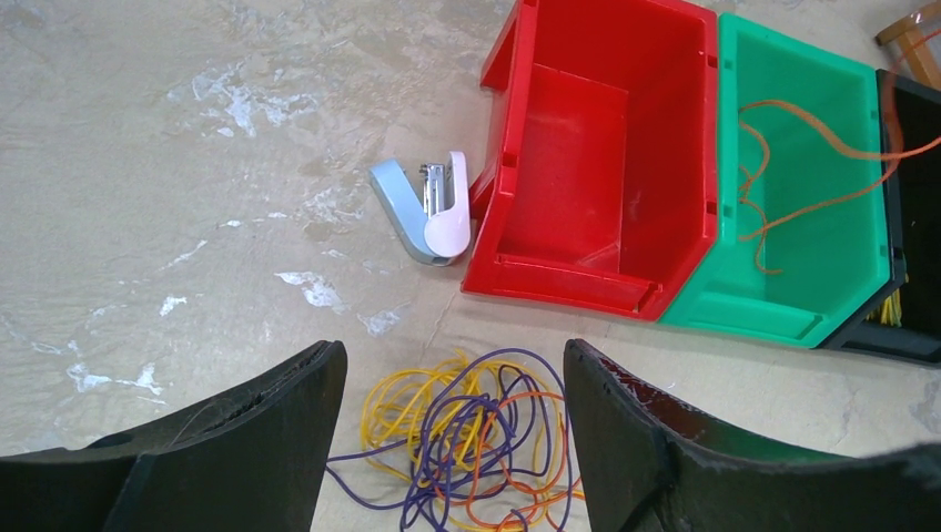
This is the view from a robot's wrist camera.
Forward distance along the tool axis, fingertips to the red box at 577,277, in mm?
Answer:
91 mm.
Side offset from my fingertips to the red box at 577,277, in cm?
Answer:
Right: 6.2 cm.
